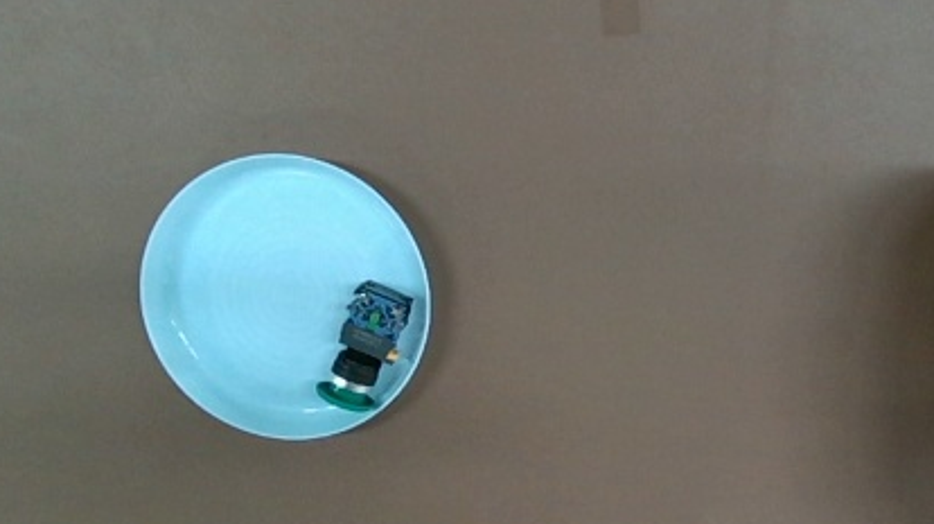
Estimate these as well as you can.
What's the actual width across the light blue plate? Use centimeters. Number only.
18.4
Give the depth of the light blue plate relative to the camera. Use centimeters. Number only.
56.4
